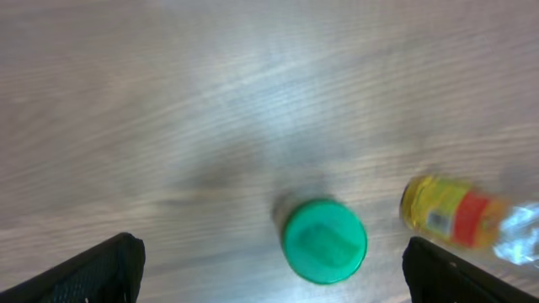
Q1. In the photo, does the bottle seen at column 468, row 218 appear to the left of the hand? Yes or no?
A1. no

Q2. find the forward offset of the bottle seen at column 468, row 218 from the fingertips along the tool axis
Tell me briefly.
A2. About 0.103 m.

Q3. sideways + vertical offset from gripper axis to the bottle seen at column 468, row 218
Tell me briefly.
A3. It's 0.162 m to the right and 0.073 m down.

